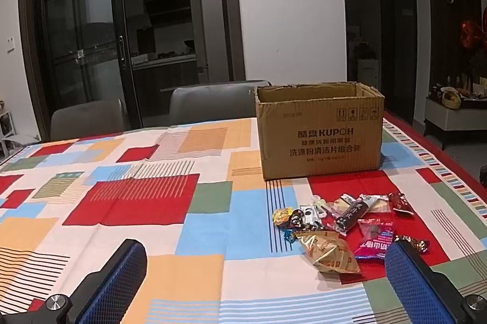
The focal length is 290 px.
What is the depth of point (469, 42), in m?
2.073
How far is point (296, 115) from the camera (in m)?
0.493
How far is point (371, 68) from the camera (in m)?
3.525
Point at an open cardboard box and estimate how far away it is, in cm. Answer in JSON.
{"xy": [319, 129], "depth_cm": 50.6}
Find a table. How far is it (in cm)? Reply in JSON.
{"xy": [128, 216], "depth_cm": 46.7}
